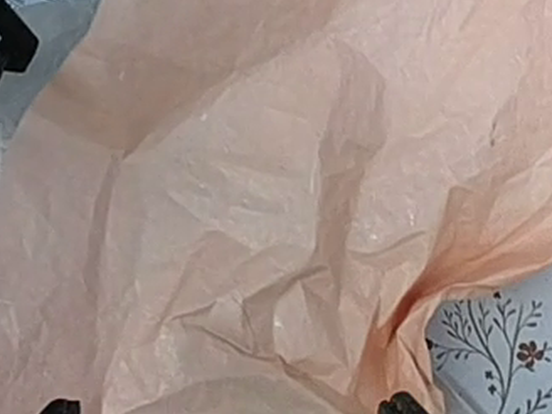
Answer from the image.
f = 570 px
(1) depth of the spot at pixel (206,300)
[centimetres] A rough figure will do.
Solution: 19 centimetres
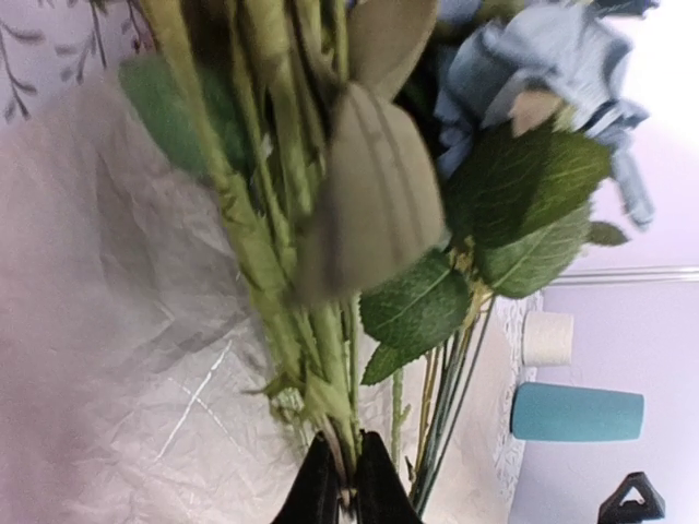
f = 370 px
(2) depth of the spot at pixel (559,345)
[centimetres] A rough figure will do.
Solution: 53 centimetres
